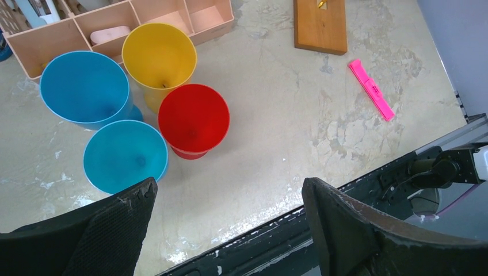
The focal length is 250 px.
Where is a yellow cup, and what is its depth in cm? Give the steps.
Location: (158, 48)
Edge pixels: (135, 80), (184, 33)
Size in the image = √((184 − 135)² + (80 − 33)²) = 68 px
Physical size ≈ 8.9 cm
Depth = focal length × physical size ÷ size in the image = 250 × 8.9 ÷ 68 = 32.7 cm
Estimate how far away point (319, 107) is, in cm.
52.8
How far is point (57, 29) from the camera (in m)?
0.34
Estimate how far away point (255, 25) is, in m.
0.51
